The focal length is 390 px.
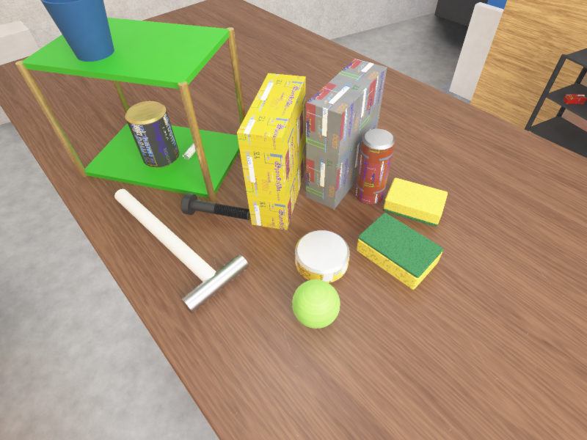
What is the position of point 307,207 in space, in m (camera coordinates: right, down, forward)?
(0.025, -0.022, 0.710)

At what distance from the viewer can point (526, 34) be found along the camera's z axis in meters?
1.76

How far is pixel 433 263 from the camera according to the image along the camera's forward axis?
23.39 inches

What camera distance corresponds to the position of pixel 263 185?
0.60m

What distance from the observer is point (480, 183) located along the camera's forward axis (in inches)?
29.16

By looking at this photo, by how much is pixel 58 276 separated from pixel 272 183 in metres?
1.56

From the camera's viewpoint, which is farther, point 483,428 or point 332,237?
point 332,237

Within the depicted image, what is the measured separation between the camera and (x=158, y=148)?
0.74 metres

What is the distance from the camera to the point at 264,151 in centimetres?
55.3

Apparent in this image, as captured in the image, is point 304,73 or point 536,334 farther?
point 304,73

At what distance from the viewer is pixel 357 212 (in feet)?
2.30

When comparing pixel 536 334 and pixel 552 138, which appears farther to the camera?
pixel 552 138

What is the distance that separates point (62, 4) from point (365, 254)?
0.56m

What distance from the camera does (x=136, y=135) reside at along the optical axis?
0.72 meters

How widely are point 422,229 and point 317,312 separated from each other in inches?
10.58

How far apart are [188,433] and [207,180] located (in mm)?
1023

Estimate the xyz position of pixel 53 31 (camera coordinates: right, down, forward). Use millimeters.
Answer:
(-1431, -1128, 2324)
